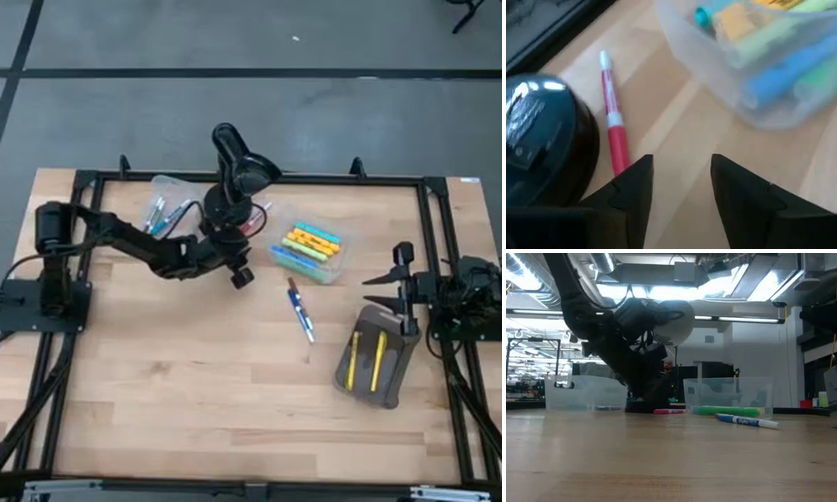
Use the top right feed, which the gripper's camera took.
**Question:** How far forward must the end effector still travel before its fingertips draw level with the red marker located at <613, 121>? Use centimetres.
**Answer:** 5.0 centimetres

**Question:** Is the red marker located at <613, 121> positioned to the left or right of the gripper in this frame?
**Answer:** Left

